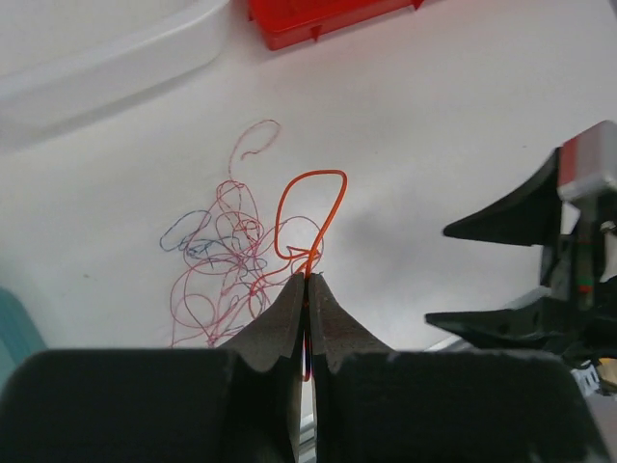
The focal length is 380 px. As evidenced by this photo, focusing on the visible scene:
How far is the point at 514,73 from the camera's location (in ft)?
1.664

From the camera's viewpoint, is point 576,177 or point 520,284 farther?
point 520,284

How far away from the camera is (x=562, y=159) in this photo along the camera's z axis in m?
0.224

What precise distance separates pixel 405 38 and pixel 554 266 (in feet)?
1.187

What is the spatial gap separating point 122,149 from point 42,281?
0.178 m

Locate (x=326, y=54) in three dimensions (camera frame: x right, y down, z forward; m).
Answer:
(0.039, -0.240, 0.481)

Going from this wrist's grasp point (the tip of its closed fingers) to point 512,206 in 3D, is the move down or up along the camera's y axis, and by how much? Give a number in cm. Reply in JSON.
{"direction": "up", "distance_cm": 4.4}

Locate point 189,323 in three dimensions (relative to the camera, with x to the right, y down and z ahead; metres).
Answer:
(-0.128, 0.098, 0.461)

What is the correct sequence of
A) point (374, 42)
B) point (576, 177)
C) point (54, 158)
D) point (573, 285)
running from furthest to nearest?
point (374, 42)
point (54, 158)
point (573, 285)
point (576, 177)

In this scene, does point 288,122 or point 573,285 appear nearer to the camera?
point 573,285

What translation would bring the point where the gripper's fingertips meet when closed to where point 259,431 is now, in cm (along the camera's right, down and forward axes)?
(-0.3, 0.8, -9.8)

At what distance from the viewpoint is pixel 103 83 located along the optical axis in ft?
1.208

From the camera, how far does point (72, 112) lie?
0.415 metres

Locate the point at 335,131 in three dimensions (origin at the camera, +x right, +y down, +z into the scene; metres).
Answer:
(0.050, -0.140, 0.481)

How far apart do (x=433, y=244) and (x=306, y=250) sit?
0.552 ft

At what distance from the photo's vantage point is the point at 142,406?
0.032m

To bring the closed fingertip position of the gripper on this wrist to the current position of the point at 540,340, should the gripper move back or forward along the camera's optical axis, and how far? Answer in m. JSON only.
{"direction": "forward", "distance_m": 0.081}

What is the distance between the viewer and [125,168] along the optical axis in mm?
455

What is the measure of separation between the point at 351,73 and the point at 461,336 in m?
0.352

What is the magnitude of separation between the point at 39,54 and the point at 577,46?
0.703 metres

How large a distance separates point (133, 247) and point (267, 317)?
1.317 ft

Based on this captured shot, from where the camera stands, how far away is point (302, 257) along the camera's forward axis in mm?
476

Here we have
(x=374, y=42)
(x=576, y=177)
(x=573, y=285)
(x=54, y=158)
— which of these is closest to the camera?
(x=576, y=177)

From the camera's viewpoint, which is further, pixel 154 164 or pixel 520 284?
pixel 520 284

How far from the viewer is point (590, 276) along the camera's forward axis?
226 mm

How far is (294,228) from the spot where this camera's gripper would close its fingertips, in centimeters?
32.7

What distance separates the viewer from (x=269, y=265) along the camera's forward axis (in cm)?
47.1
